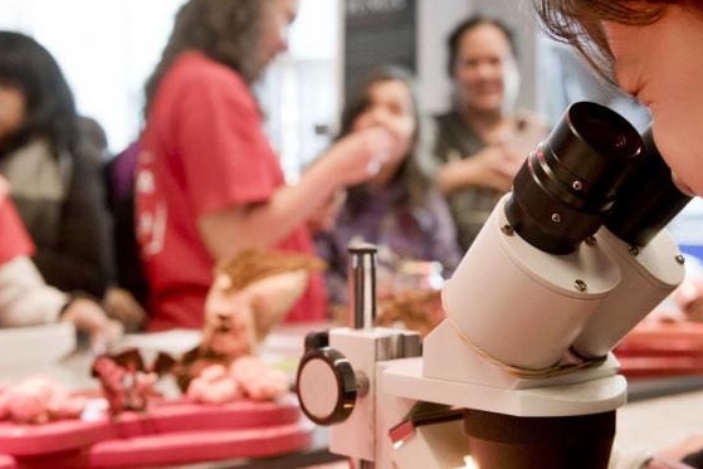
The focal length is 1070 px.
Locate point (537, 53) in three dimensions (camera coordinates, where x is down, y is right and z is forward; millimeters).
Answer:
(-808, 832, 4806)

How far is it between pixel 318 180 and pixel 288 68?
19.0 ft

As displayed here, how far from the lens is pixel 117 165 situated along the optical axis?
304 centimetres

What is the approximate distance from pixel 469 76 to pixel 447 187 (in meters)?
0.41

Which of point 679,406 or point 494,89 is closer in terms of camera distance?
point 679,406

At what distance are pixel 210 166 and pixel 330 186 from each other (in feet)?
0.92

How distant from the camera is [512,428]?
1.91ft

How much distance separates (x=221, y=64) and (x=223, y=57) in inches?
0.9

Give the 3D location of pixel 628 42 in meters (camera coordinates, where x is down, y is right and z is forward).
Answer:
(-0.10, 0.14, 0.55)

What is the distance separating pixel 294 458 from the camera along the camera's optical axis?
1.20m

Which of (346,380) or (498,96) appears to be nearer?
(346,380)

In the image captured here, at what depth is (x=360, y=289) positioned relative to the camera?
73cm

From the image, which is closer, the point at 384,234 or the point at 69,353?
the point at 69,353

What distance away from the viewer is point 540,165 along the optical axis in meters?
0.54

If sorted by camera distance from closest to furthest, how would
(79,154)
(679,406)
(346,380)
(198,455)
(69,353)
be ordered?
(346,380) < (198,455) < (679,406) < (69,353) < (79,154)

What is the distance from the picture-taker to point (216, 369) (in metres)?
1.33

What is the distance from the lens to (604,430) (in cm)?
59

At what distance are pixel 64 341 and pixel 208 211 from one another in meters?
0.43

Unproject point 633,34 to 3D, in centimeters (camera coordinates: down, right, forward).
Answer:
(-10, 14, 54)

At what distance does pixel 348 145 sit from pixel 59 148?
0.84 metres

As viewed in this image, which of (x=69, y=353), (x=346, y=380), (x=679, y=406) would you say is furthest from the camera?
(x=69, y=353)

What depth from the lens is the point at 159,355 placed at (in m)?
1.29

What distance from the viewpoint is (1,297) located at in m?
2.24
